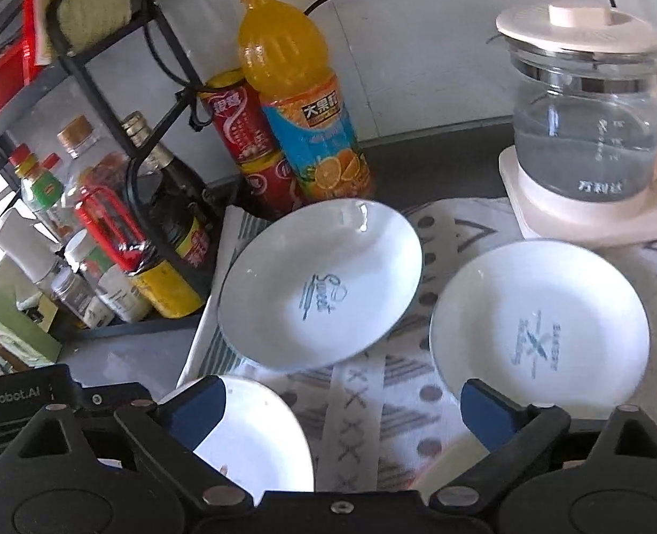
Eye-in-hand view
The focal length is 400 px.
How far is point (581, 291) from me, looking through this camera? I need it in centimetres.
27.8 centimetres.
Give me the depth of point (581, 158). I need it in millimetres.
256 millimetres.
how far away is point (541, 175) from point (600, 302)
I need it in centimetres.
12.0 centimetres.
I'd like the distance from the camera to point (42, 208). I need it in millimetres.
384 millimetres.
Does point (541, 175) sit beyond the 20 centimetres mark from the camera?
Yes.
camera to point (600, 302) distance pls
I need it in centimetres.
26.4 centimetres.
